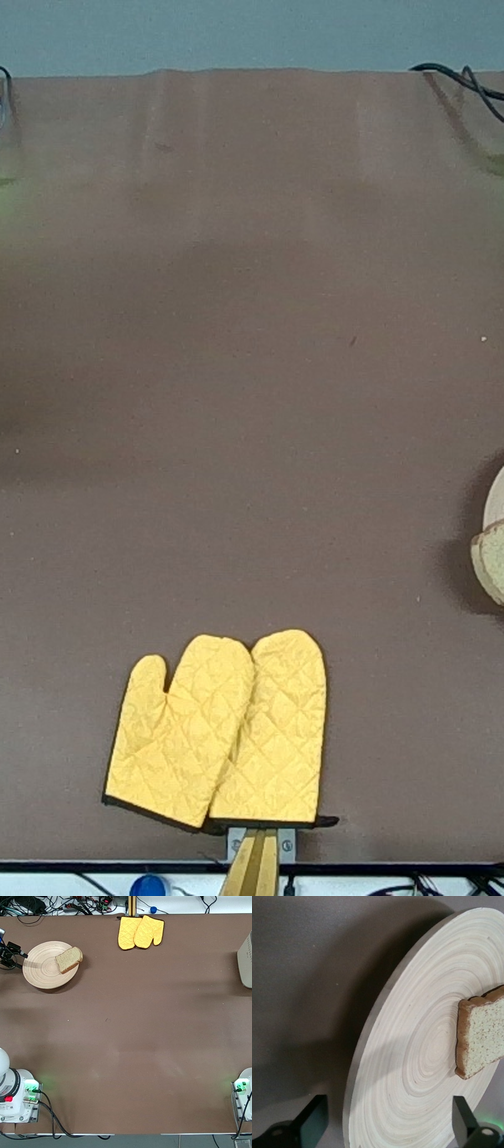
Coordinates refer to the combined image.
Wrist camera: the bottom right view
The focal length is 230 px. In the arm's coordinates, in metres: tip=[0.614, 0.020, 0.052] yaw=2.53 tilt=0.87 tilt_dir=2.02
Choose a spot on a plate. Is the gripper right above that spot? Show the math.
Plate: pixel (414, 1075)
Spot straight below the gripper: (365, 1092)
Error right in the picture ≈ 0.077 m
Error up in the picture ≈ -0.038 m (measured in the arm's xy plane; from this camera angle, the point appears above the landing spot)
Picture right, in the arm's axes = (cos(yaw), sin(yaw)) = (cos(2.53), sin(2.53)) = (-0.819, 0.574)
Picture up, in the arm's axes = (-sin(yaw), cos(yaw)) = (-0.574, -0.819)
Move = error right × picture right + error up × picture up = 0.077 × (-0.819, 0.574) + (-0.038) × (-0.574, -0.819) = (-0.041, 0.075) m
Goal = tip + move = (0.614, 0.020) + (-0.041, 0.075) = (0.573, 0.095) m
Length of the move = √((-0.041)² + 0.075²) = 0.085 m
Lined up (within 0.02 m)? 0.085 ≥ 0.02, so no
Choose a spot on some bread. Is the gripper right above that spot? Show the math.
Bread: pixel (496, 1026)
Spot straight below the gripper: (365, 1092)
Error right in the picture ≈ 0.207 m
Error up in the picture ≈ -0.017 m (measured in the arm's xy plane; from this camera angle, the point appears above the landing spot)
Picture right, in the arm's axes = (cos(yaw), sin(yaw)) = (cos(2.53), sin(2.53)) = (-0.819, 0.574)
Picture up, in the arm's axes = (-sin(yaw), cos(yaw)) = (-0.574, -0.819)
Move = error right × picture right + error up × picture up = 0.207 × (-0.819, 0.574) + (-0.017) × (-0.574, -0.819) = (-0.160, 0.133) m
Goal = tip + move = (0.614, 0.020) + (-0.160, 0.133) = (0.454, 0.153) m
Length of the move = √((-0.160)² + 0.133²) = 0.208 m
Lined up (within 0.02 m)? 0.208 ≥ 0.02, so no
